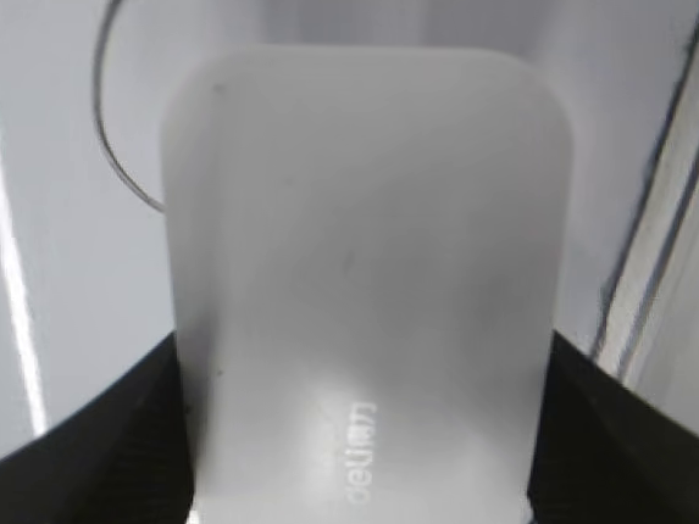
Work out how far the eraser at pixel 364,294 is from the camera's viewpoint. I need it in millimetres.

99

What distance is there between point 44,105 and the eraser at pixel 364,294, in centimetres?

13.2

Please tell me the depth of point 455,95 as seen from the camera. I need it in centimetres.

8.8

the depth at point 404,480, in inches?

4.3

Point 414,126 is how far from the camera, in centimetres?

9.0

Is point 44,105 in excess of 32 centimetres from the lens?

Nope

